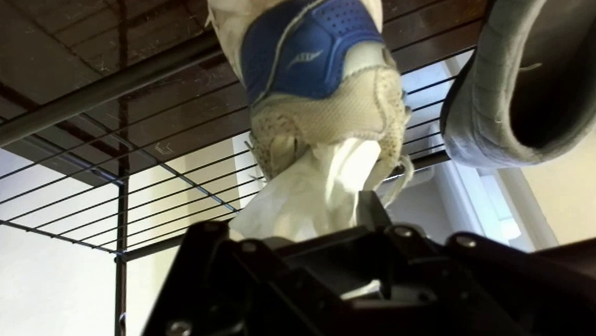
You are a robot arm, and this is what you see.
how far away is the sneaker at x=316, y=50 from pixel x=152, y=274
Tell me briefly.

The straight-line distance between pixel x=152, y=274 and the sneaker at x=316, y=50 is 43.6 in.

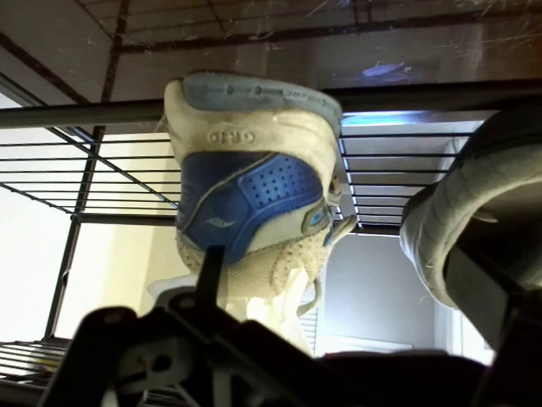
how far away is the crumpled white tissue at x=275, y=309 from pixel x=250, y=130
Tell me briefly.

The straight-line distance between pixel x=250, y=130 and the crumpled white tissue at x=275, y=309 is 3.3 in.

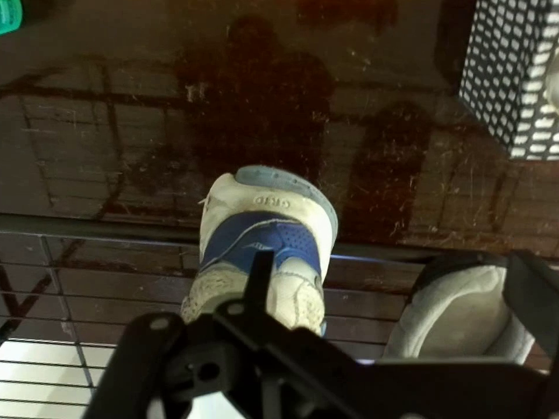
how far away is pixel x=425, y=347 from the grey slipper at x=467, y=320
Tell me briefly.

The straight-line distance between the grey slipper at x=467, y=320 and pixel x=425, y=347 is 1.5 in.

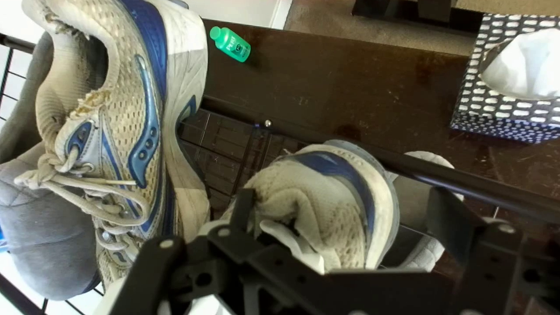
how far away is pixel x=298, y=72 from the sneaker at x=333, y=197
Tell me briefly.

The straight-line distance between the sneaker at x=333, y=197 and pixel x=298, y=72 is 18.7 in.

